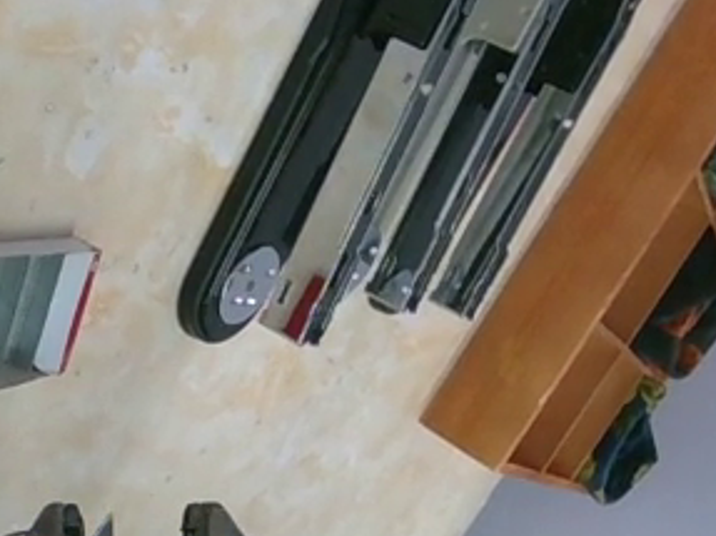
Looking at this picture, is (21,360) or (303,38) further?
(303,38)

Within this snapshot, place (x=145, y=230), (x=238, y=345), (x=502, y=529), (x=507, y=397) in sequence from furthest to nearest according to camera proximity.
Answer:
(x=502, y=529), (x=507, y=397), (x=238, y=345), (x=145, y=230)

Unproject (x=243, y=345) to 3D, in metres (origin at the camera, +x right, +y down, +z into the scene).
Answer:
(-0.042, 0.028, 0.388)

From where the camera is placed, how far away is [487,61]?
1.251 feet

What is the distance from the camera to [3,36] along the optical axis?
233 mm

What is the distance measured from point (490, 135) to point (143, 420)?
153 mm

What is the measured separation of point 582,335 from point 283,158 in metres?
0.271

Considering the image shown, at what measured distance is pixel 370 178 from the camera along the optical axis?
1.094ft

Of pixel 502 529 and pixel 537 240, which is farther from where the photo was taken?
pixel 502 529

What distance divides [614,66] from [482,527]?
0.410 metres

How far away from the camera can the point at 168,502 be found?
0.399m

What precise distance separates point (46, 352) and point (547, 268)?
0.341 m

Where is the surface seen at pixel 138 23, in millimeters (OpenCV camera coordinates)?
(-55, -60, 268)

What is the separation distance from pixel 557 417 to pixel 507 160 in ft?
0.774

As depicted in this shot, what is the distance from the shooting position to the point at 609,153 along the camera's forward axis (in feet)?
1.889

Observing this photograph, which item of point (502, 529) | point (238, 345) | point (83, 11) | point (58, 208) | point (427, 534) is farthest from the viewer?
point (502, 529)

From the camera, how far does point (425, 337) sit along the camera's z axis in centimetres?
52.8

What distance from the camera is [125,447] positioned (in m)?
0.356

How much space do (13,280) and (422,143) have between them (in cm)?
16.8

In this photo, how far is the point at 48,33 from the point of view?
0.803 ft

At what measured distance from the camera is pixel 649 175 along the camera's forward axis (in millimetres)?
566

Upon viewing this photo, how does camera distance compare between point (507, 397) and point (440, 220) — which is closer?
point (440, 220)

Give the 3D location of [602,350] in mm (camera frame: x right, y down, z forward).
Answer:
(131, 47, 631)
